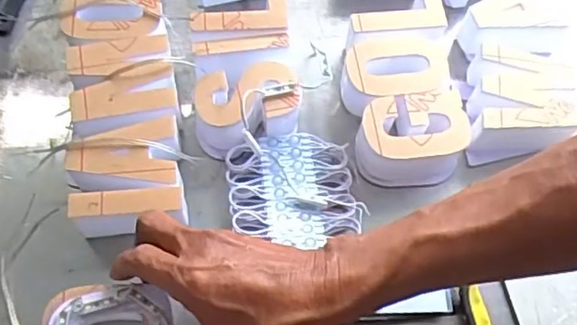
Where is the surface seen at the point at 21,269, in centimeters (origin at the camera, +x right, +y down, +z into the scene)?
(-20.4, 8.2, 46.3)

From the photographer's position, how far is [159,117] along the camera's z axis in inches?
18.70

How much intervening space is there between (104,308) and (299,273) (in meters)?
0.141

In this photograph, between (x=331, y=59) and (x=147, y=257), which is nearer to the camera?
(x=147, y=257)

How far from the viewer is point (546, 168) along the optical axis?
0.345 metres

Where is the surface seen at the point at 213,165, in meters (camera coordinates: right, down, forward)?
(-0.062, 0.002, 0.503)

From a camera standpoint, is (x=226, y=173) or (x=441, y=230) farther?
(x=226, y=173)

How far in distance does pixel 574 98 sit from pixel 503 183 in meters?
0.193

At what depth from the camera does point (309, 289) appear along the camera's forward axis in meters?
0.351

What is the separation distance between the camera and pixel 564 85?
50.6cm

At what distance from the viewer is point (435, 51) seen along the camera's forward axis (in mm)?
517

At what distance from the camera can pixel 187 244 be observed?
1.214 feet

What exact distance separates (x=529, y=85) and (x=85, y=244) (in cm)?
38.3

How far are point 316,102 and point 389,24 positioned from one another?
0.303 ft

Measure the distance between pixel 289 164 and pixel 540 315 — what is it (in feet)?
0.743

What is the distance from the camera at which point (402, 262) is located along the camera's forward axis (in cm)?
34.5

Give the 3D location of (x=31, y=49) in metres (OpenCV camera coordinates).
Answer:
(-0.231, -0.102, 0.543)

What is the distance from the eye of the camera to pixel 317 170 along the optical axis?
49.6 cm

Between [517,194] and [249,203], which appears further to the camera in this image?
[249,203]

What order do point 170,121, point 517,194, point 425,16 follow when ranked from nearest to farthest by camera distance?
point 517,194, point 170,121, point 425,16

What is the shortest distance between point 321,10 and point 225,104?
0.528ft

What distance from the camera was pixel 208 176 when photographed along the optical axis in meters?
0.501

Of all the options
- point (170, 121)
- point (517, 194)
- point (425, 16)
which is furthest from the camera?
point (425, 16)
